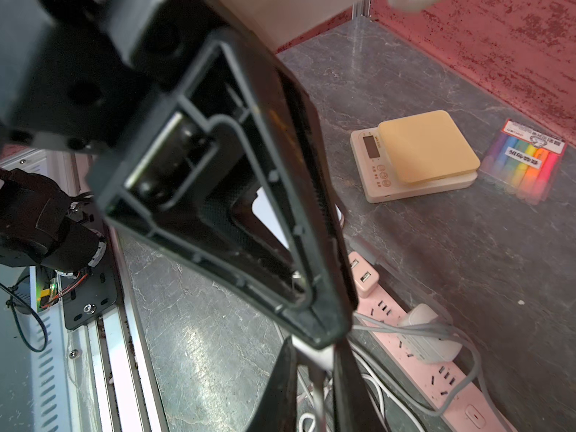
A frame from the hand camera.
- What is the direct line distance between the spot at (x=314, y=251) and the spot at (x=474, y=218)? In metres, please.
- About 0.390 m.
- Find the difference in distance from the camera, the spot at (x=474, y=245) versus the spot at (x=314, y=251). In metres, please.
- 0.264 m.
- Find the depth of the spot at (x=474, y=218). In metres, please.
- It's 0.350 m away.
- Depth estimate for the spot at (x=160, y=377), please. In metres, please.
- 0.320 m, roughly.
- I'm wondering how far the spot at (x=182, y=413) is from the spot at (x=160, y=377). In metres, please.
- Approximately 0.049 m.
- Say the depth of the spot at (x=182, y=413). In metres, please.
- I'd say 0.299 m.
- How far does the camera sit from the spot at (x=181, y=77)? In metres, please.
- It's about 0.062 m away.
